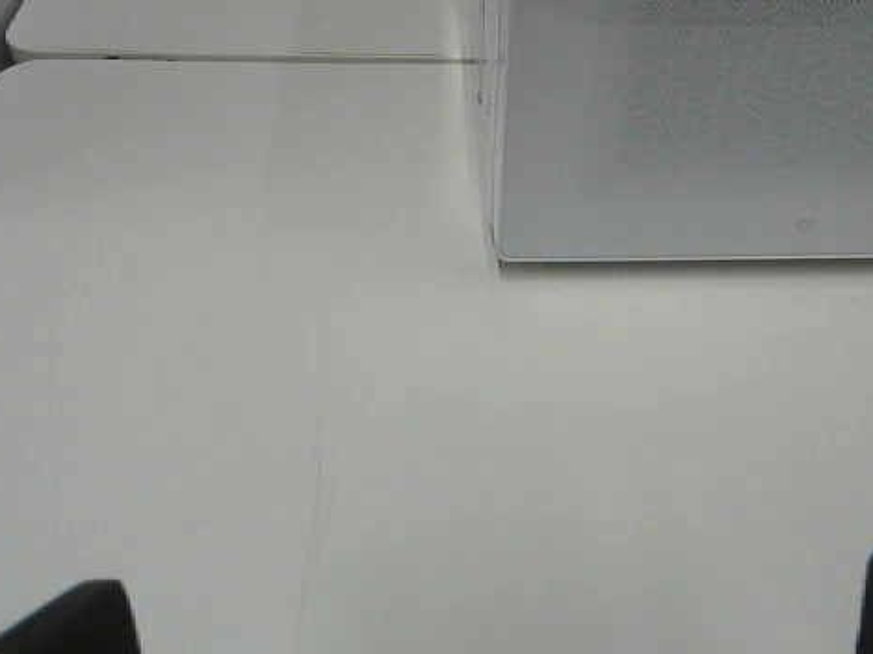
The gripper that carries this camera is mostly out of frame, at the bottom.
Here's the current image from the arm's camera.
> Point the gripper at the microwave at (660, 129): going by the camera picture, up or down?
up
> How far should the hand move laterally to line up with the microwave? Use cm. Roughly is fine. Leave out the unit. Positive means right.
9
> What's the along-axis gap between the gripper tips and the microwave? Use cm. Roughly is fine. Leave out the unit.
40
